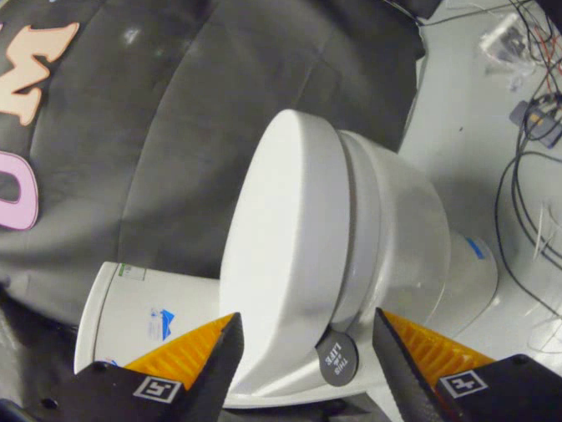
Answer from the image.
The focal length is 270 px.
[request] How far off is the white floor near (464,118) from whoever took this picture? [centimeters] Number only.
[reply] 47.1
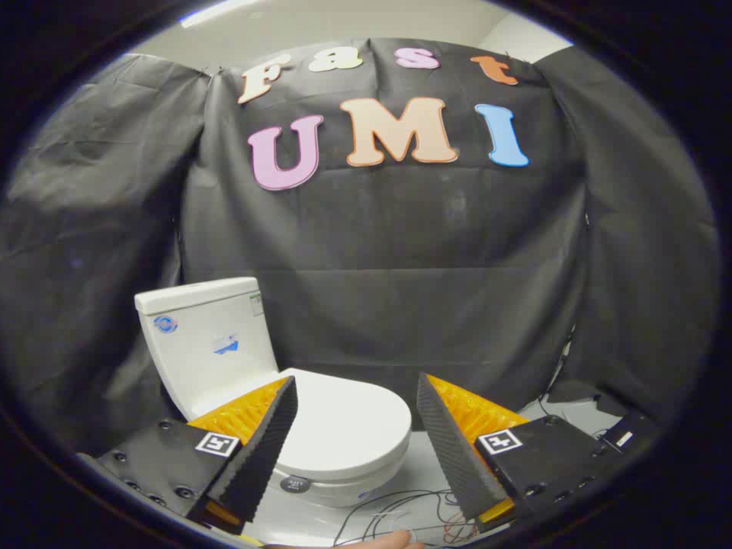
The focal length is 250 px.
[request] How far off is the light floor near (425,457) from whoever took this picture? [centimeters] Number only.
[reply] 54.7
